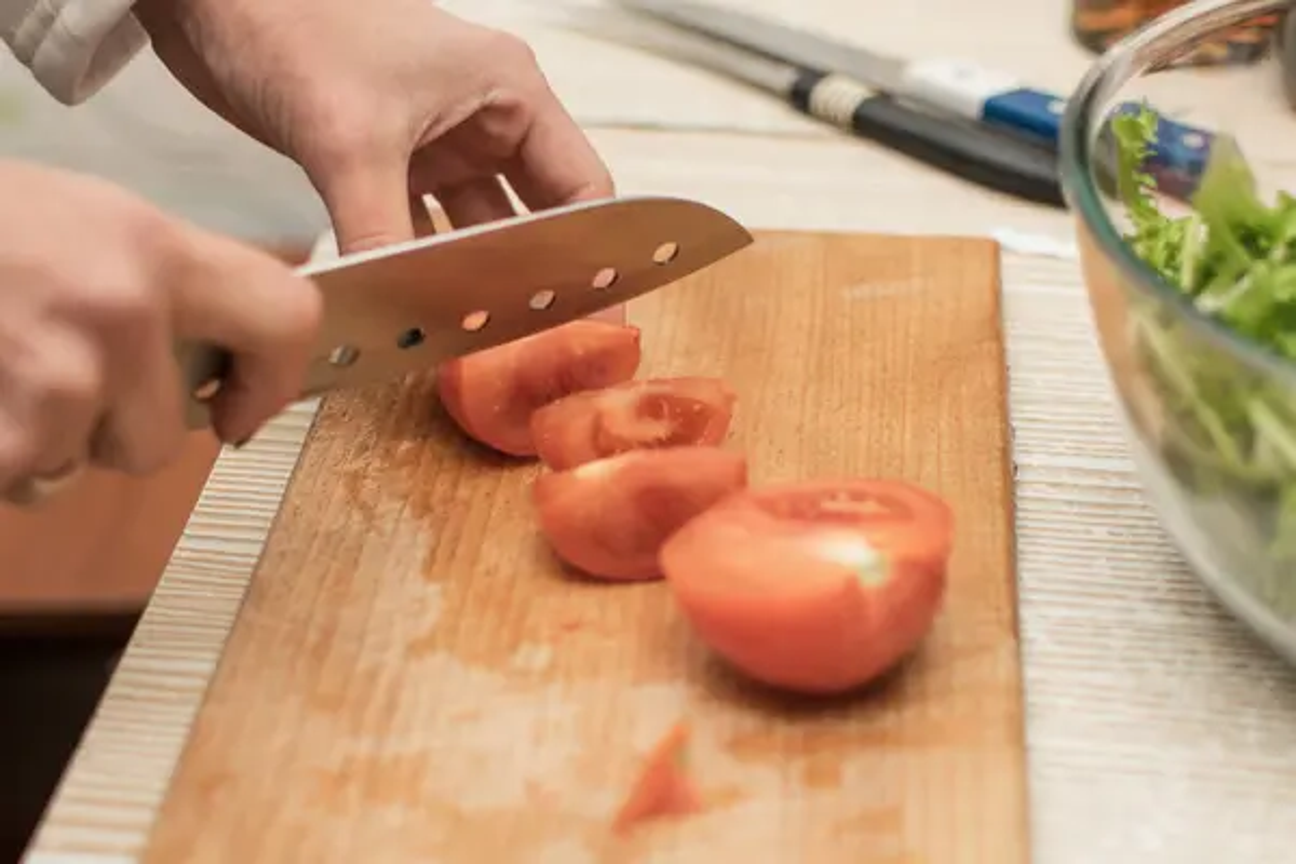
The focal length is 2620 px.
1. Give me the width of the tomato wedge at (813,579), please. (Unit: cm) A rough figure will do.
Around 7 cm.
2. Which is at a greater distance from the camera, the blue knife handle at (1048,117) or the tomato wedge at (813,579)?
The blue knife handle.
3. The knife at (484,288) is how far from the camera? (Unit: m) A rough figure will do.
Around 0.75 m.
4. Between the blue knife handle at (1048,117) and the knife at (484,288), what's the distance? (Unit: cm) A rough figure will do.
Around 27 cm.
